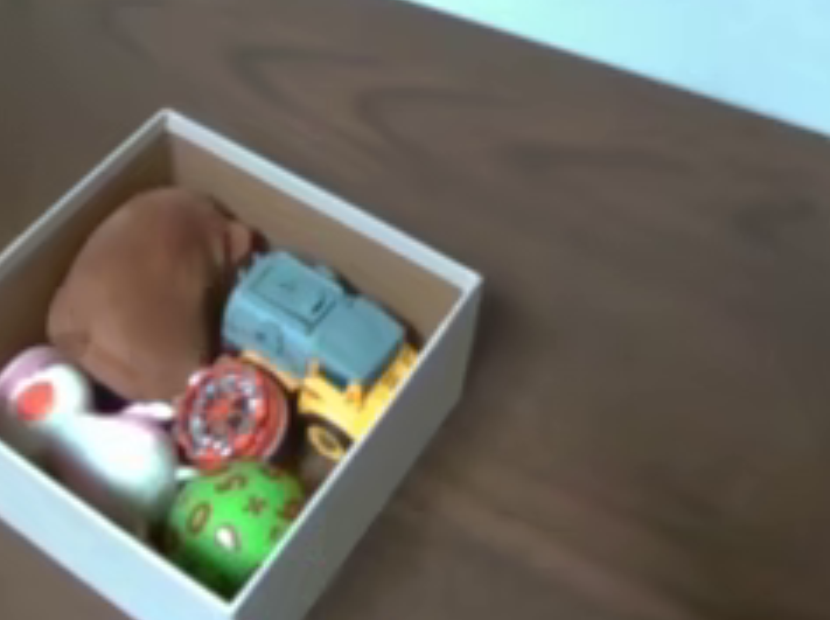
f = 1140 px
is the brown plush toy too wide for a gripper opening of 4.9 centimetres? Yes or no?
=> yes
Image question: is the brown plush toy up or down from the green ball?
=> up
